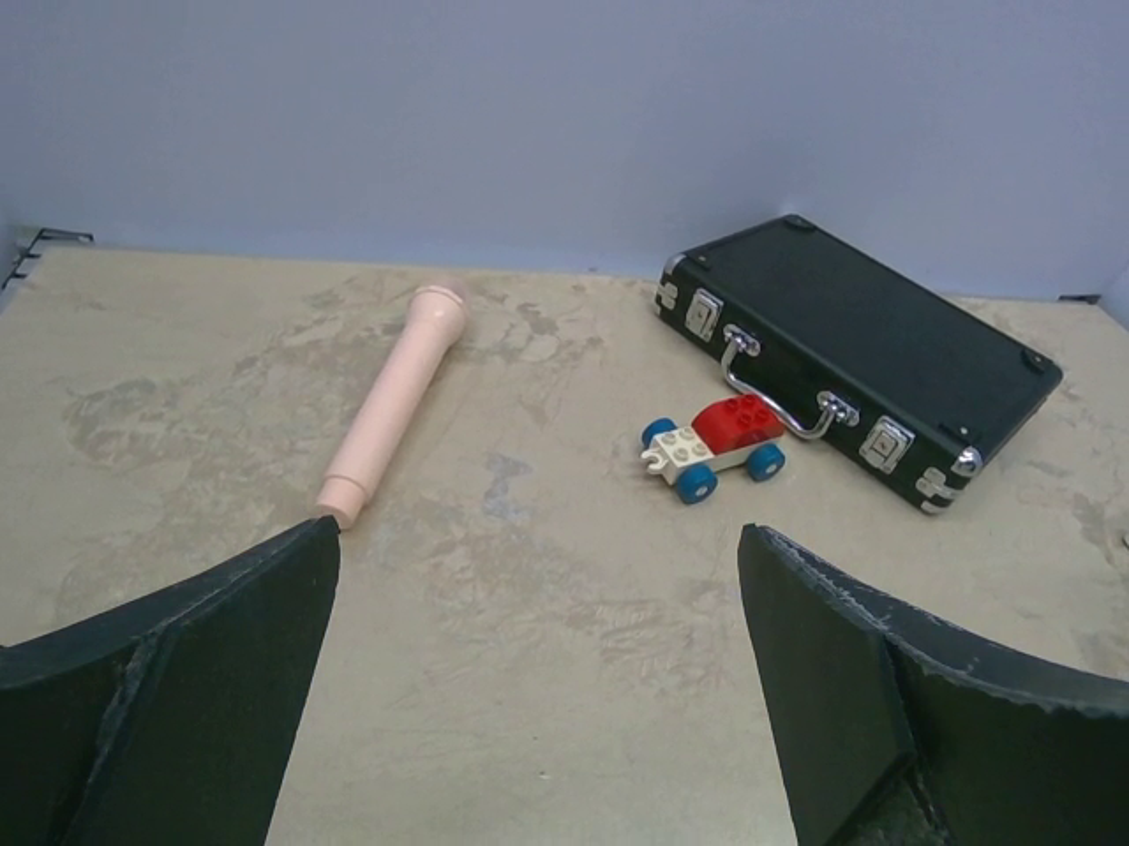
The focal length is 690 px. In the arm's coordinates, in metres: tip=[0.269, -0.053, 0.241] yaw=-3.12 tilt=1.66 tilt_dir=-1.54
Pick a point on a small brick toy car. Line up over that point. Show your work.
Small brick toy car: pixel (734, 430)
Going straight down, the gripper lands: below the picture
Gap right in the picture ≈ 0.152 m
Gap up in the picture ≈ 0.254 m
Picture right, in the arm's axes = (cos(yaw), sin(yaw)) = (cos(-3.12), sin(-3.12)) = (-1.000, -0.022)
Picture up, in the arm's axes = (-sin(yaw), cos(yaw)) = (0.022, -1.000)
Move = gap right × picture right + gap up × picture up = 0.152 × (-1.000, -0.022) + 0.254 × (0.022, -1.000) = (-0.146, -0.257) m
Target = tip + move = (0.269, -0.053) + (-0.146, -0.257) = (0.123, -0.310) m
Length of the move = √((-0.146)² + (-0.257)²) = 0.296 m
Lined up before moving (within 0.02 m)? 0.296 ≥ 0.02, so no
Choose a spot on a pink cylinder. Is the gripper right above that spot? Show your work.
Pink cylinder: pixel (436, 312)
Going straight down, the gripper lands: below the picture
Gap right in the picture ≈ -0.065 m
Gap up in the picture ≈ 0.346 m
Picture right, in the arm's axes = (cos(yaw), sin(yaw)) = (cos(-3.12), sin(-3.12)) = (-1.000, -0.022)
Picture up, in the arm's axes = (-sin(yaw), cos(yaw)) = (0.022, -1.000)
Move = gap right × picture right + gap up × picture up = -0.065 × (-1.000, -0.022) + 0.346 × (0.022, -1.000) = (0.073, -0.345) m
Target = tip + move = (0.269, -0.053) + (0.073, -0.345) = (0.342, -0.398) m
Length of the move = √(0.073² + (-0.345)²) = 0.353 m
Lined up (within 0.02 m)? 0.353 ≥ 0.02, so no
